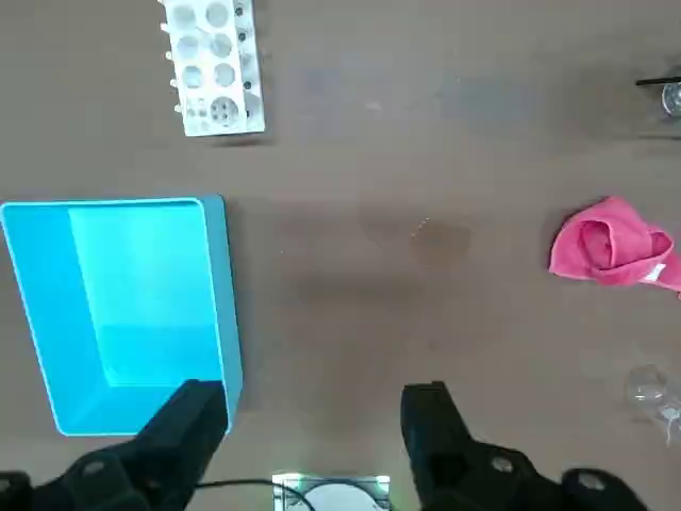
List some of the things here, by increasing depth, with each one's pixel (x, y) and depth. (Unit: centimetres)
- white perforated plastic rack: [213, 53], 42.6 cm
- pink cloth: [607, 243], 53.0 cm
- blue plastic bin: [127, 301], 61.1 cm
- clear plastic object: [650, 390], 63.0 cm

